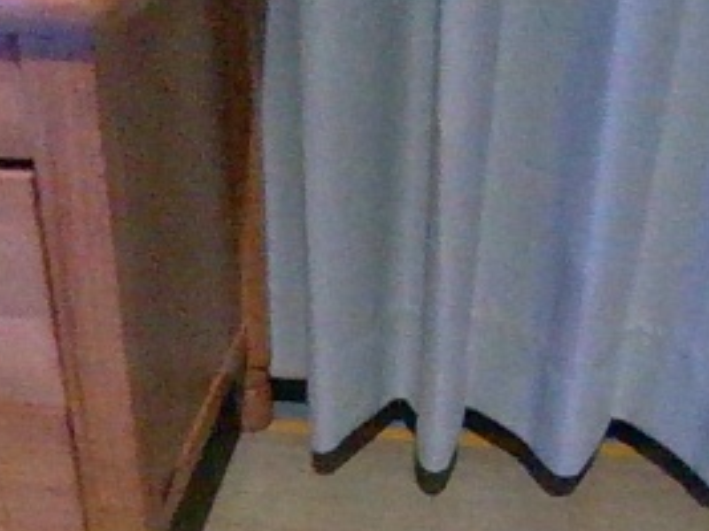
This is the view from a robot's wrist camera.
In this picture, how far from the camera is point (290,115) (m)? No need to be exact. Approx. 0.90 m
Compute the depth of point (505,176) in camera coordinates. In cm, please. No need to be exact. Approx. 88 cm
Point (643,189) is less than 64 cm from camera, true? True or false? False
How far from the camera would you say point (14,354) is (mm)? Approx. 578 mm
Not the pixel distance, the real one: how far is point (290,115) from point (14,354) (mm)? Approx. 391 mm
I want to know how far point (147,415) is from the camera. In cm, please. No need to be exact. Approx. 63 cm
